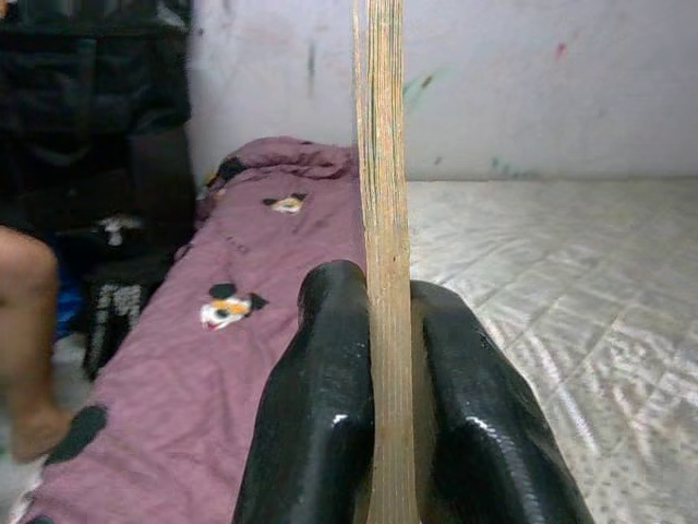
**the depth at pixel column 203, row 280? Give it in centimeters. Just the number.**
87.6

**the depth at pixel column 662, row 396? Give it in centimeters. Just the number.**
61.0

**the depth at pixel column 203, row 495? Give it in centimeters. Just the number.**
47.3

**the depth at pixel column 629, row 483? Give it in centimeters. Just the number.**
49.9

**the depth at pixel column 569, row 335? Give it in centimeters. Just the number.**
73.1

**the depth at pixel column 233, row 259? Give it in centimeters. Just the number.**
93.9

